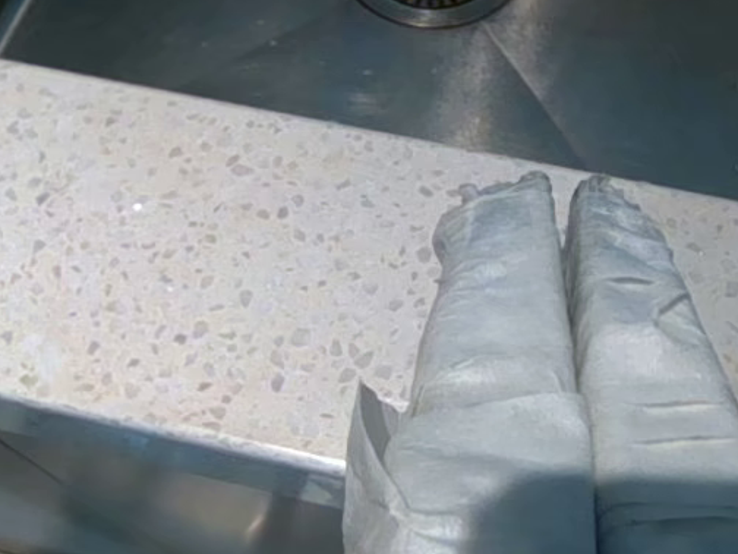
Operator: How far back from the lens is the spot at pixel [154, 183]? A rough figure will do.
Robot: 25 cm
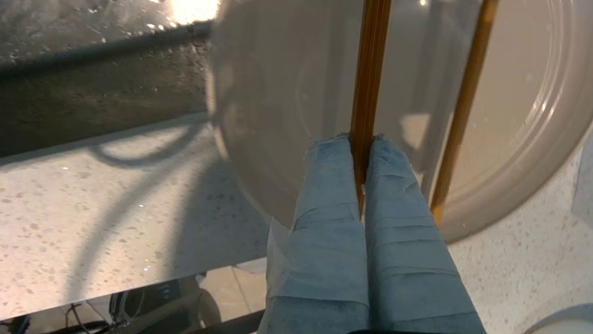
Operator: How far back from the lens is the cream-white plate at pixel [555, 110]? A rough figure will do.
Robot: 21 cm
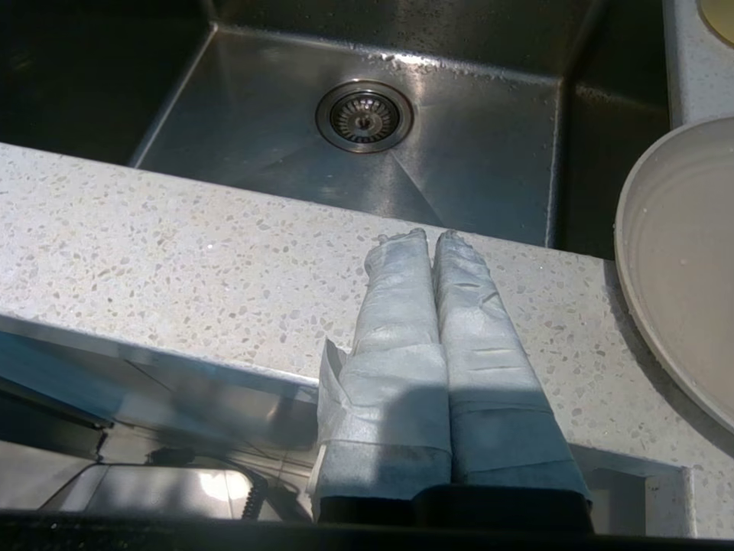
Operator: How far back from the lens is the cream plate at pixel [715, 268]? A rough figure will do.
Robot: 25 cm
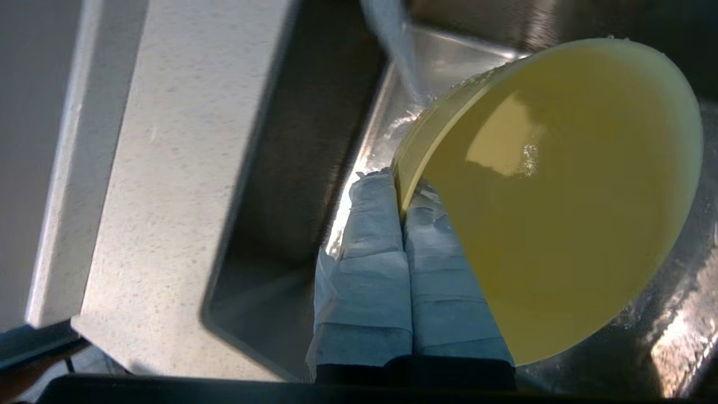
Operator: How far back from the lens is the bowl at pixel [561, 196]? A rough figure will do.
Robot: 17 cm
